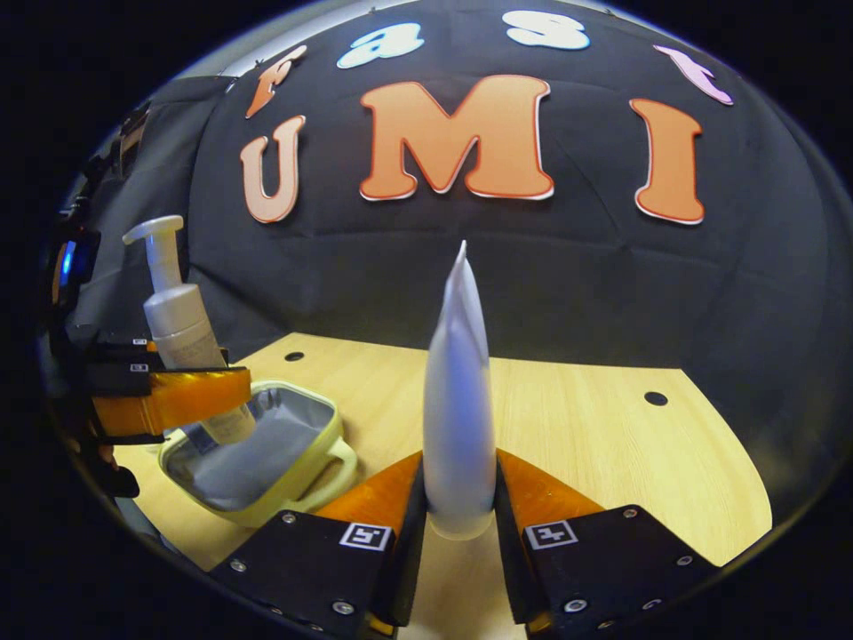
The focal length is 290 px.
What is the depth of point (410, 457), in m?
0.13
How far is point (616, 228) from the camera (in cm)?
42.0
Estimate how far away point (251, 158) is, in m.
0.49
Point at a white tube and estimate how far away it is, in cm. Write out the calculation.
Pixel: (457, 379)
Edges: (425, 390), (489, 390)
Apparent size = 489 − 425 = 64 px
True size ≈ 2.4 cm
Depth = focal length × true size / apparent size = 290 × 2.4 / 64 = 10.9 cm
